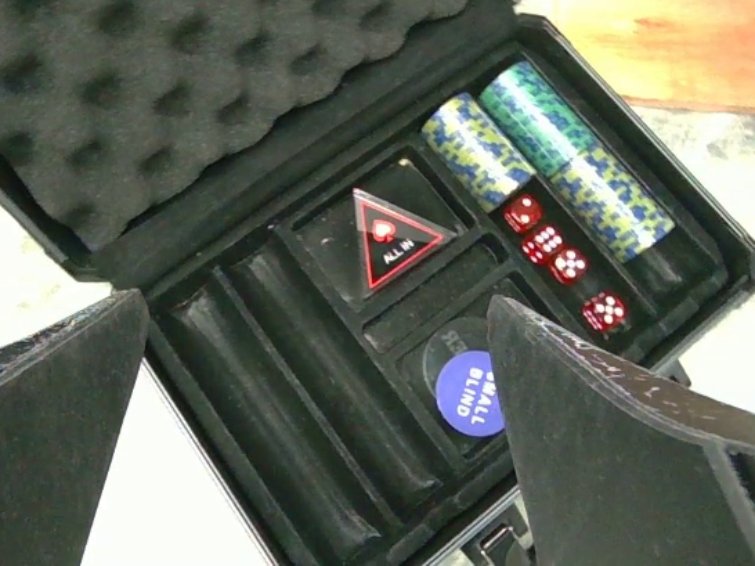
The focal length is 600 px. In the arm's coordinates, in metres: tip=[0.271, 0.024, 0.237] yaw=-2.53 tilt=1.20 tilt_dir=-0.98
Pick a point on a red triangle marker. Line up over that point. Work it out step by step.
Red triangle marker: at (387, 241)
Spot straight below the gripper: (314, 379)
Offset right in the picture ~ 0.044 m
Offset up in the picture ~ 0.083 m
Picture right, in the arm's axes = (cos(yaw), sin(yaw)) = (cos(-2.53), sin(-2.53)) = (-0.819, -0.574)
Picture up, in the arm's axes = (-sin(yaw), cos(yaw)) = (0.574, -0.819)
Move = offset right * picture right + offset up * picture up = 0.044 * (-0.819, -0.574) + 0.083 * (0.574, -0.819) = (0.012, -0.093) m
New position = tip + move = (0.271, 0.024) + (0.012, -0.093) = (0.283, -0.069) m
Distance to move = sqrt(0.012**2 + (-0.093)**2) = 0.094 m
Lined up before moving (within 0.02 m)? 0.094 >= 0.02, so no
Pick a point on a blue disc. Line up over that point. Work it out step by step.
Blue disc: at (470, 389)
Spot straight below the gripper: (314, 379)
Offset right in the picture ~ 0.090 m
Offset up in the picture ~ -0.006 m
Picture right, in the arm's axes = (cos(yaw), sin(yaw)) = (cos(-2.53), sin(-2.53)) = (-0.819, -0.574)
Picture up, in the arm's axes = (-sin(yaw), cos(yaw)) = (0.574, -0.819)
Move = offset right * picture right + offset up * picture up = 0.090 * (-0.819, -0.574) + (-0.006) * (0.574, -0.819) = (-0.077, -0.047) m
New position = tip + move = (0.271, 0.024) + (-0.077, -0.047) = (0.194, -0.023) m
Distance to move = sqrt((-0.077)**2 + (-0.047)**2) = 0.090 m
Lined up before moving (within 0.02 m)? 0.090 >= 0.02, so no
